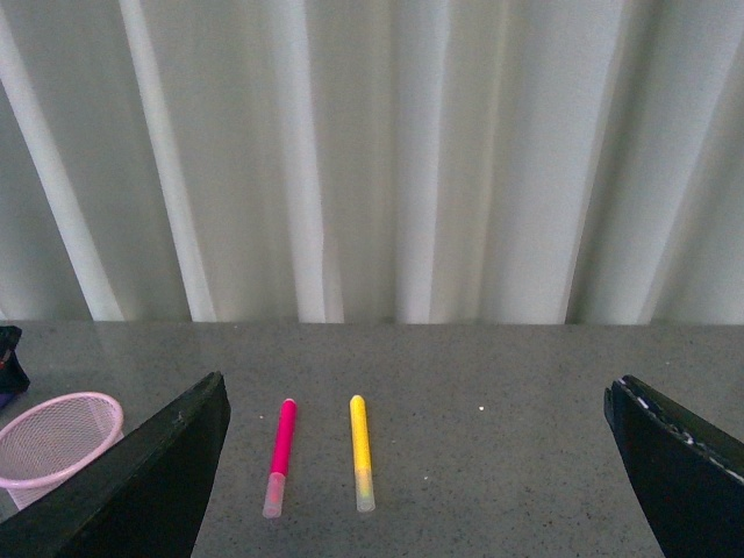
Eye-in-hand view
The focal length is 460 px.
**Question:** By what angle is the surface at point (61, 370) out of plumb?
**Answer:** 90°

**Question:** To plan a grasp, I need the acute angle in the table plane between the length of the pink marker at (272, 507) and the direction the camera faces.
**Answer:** 2°

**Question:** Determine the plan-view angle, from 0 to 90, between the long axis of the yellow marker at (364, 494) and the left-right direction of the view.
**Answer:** 85°

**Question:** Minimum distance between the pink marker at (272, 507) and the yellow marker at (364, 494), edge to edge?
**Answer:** 0.06 m

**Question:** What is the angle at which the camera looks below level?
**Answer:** 27°

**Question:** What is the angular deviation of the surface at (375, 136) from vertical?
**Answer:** 4°

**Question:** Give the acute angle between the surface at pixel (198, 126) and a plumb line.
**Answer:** 3°

